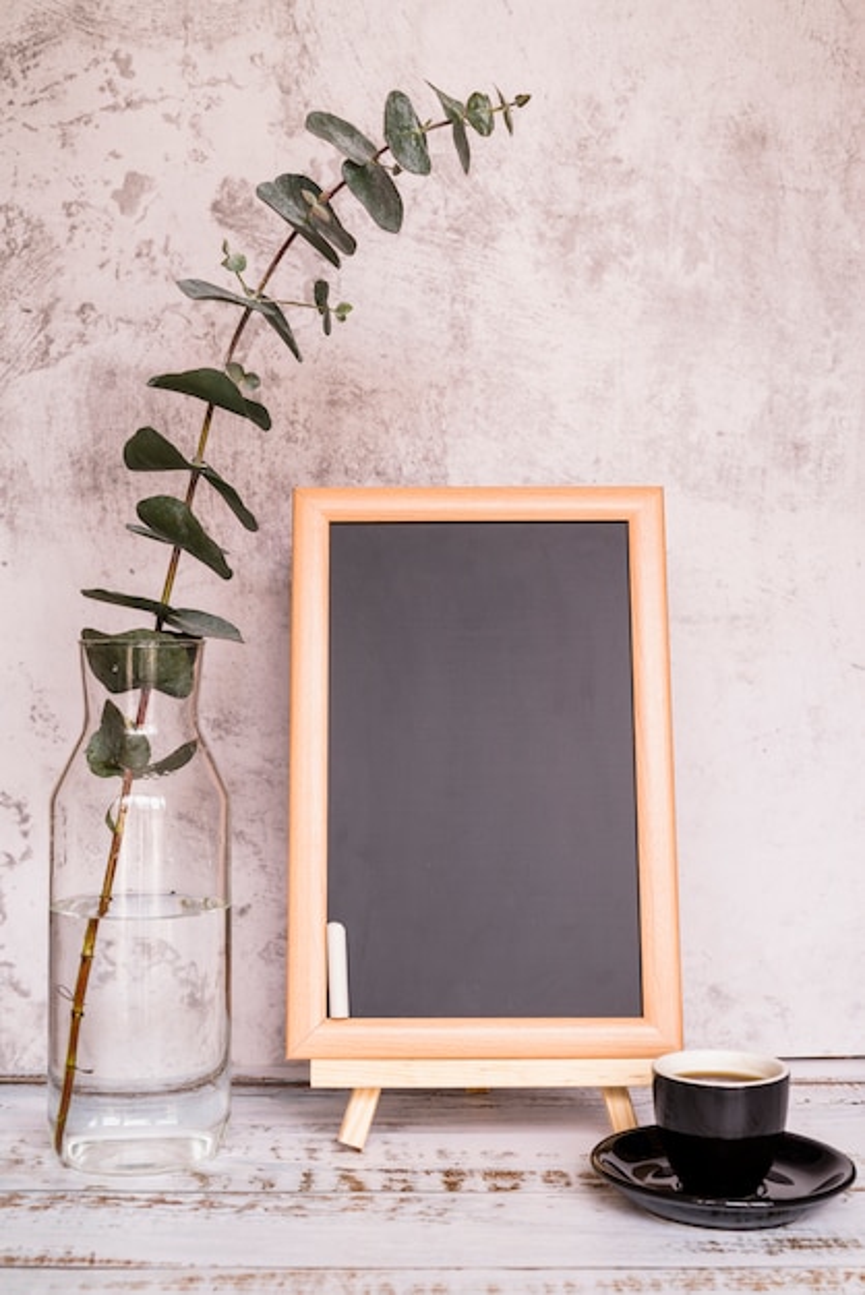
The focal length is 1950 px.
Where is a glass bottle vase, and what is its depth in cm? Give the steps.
Position in the image: (139, 919)
Opposite edges: (135, 1171), (143, 629)
Apparent size = sqrt((143 - 135)**2 + (1171 - 629)**2) = 542 px
Actual size ~ 27.1 cm
Depth = focal length * actual size / apparent size = 1950 * 27.1 / 542 = 97.5 cm
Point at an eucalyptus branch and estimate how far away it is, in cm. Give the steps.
Position in the image: (228, 394)
Opposite edges: (54, 1138), (394, 96)
Apparent size = sqrt((394 - 54)**2 + (1138 - 96)**2) = 1096 px
Actual size ~ 54.5 cm
Depth = focal length * actual size / apparent size = 1950 * 54.5 / 1096 = 97.0 cm
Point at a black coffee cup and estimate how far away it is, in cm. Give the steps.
Position in the image: (721, 1118)
Opposite edges: (714, 1049), (727, 1196)
Apparent size = sqrt((727 - 714)**2 + (1196 - 1049)**2) = 148 px
Actual size ~ 6.6 cm
Depth = focal length * actual size / apparent size = 1950 * 6.6 / 148 = 87.0 cm
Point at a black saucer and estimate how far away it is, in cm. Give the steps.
Position in the image: (760, 1209)
Opposite edges: (592, 1165), (847, 1186)
Apparent size = sqrt((847 - 592)**2 + (1186 - 1165)**2) = 256 px
Actual size ~ 11.7 cm
Depth = focal length * actual size / apparent size = 1950 * 11.7 / 256 = 89.1 cm
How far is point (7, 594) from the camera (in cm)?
111.6
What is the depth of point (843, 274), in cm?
113.5
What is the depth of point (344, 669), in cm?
101.1
